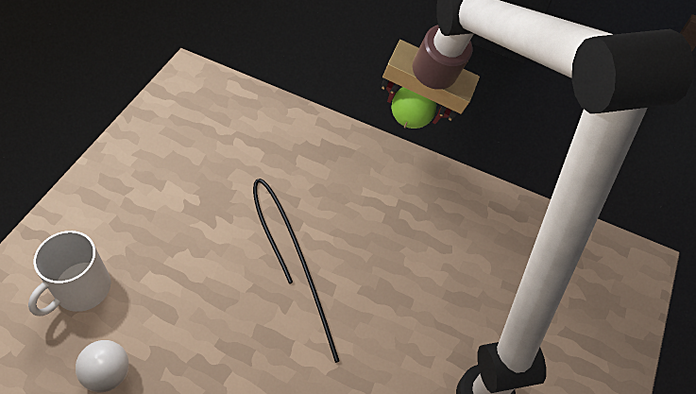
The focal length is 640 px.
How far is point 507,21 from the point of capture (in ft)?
2.113

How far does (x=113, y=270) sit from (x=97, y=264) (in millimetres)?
80

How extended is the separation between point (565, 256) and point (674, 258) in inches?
21.64

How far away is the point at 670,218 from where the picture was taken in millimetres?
2260

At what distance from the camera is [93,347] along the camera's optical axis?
0.820 m

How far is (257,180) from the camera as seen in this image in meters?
1.053

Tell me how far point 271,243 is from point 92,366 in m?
0.312

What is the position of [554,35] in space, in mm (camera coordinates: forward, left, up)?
(555, -179, 140)

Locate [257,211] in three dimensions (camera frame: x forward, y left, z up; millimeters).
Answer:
(1022, 146, -23)

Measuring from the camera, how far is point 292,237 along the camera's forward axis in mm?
1000

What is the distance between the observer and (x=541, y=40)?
1.877 feet

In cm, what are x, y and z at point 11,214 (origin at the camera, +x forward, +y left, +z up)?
(205.9, 109.7, -5.6)

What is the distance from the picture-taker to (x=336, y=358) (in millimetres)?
896

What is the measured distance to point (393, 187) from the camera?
107.5 centimetres

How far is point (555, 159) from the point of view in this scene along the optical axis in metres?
2.370

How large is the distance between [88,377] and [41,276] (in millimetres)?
149

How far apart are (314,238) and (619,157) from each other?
0.570 meters

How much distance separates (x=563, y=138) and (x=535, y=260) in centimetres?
192.9
